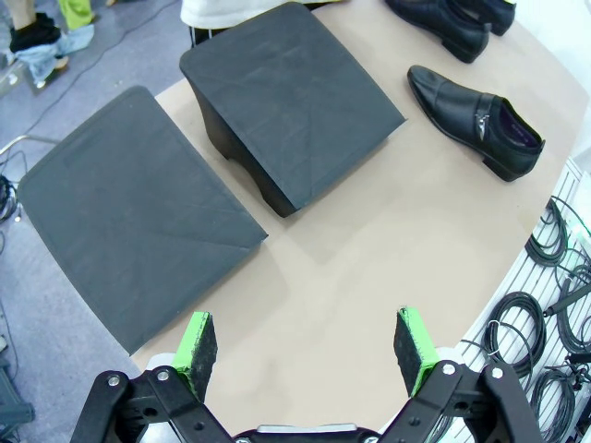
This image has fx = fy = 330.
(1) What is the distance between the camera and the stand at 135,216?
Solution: 343 millimetres.
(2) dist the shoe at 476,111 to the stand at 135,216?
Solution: 509 millimetres.
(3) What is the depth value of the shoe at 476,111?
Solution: 456 millimetres.
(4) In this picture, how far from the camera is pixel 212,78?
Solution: 384 millimetres.
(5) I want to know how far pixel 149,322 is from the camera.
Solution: 334 millimetres.
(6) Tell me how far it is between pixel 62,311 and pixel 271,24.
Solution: 1434 millimetres.
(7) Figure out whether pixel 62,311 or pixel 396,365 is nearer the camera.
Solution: Pixel 396,365.
